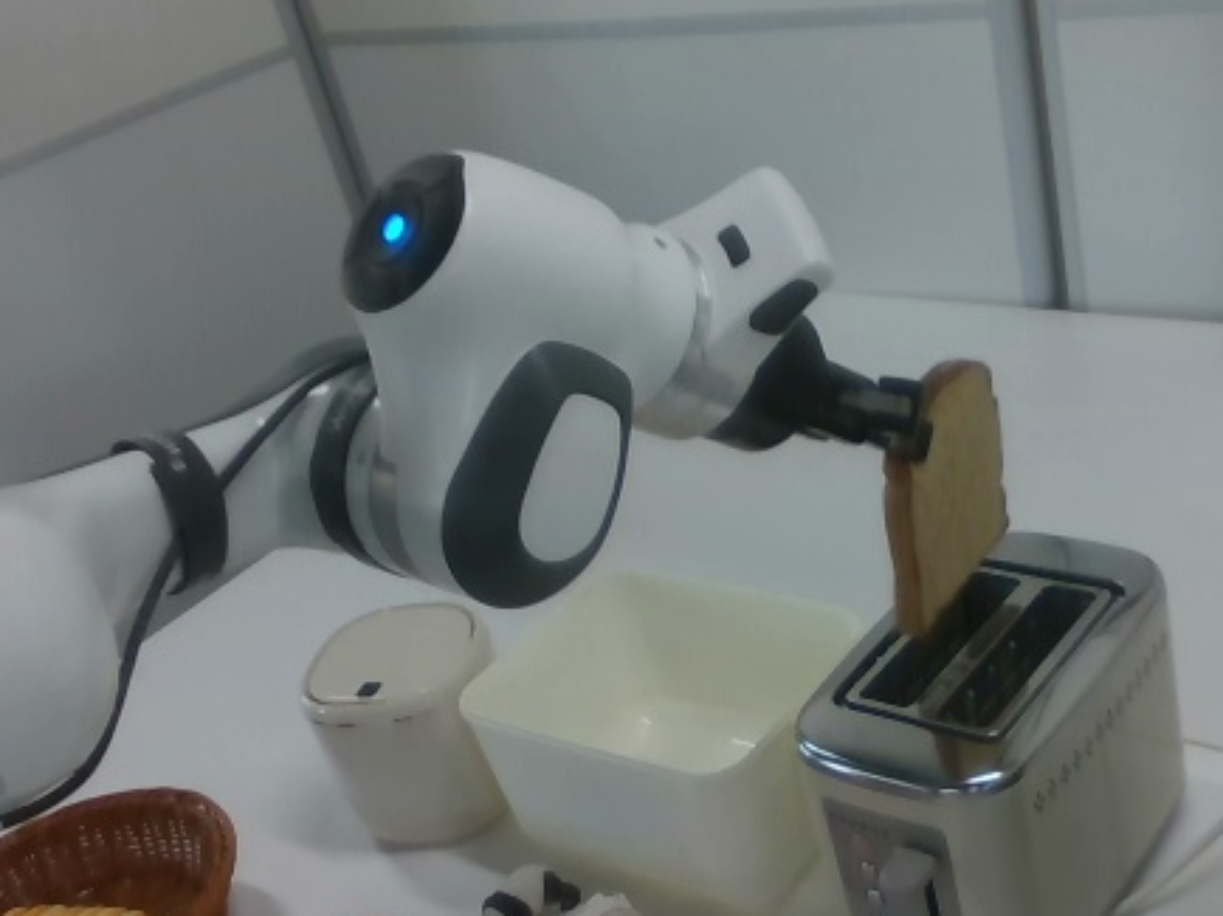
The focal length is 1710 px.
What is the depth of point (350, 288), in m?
0.680
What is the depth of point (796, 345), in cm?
80.4
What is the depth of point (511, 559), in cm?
68.9
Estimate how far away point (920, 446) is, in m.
0.920
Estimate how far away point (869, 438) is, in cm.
88.4
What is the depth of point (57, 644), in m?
0.554
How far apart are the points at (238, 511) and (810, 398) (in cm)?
26.9
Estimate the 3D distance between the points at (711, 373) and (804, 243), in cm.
6.9
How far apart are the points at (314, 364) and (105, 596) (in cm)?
20.6
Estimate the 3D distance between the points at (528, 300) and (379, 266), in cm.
5.9
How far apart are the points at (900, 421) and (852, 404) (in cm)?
2.5
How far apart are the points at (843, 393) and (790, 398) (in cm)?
3.9
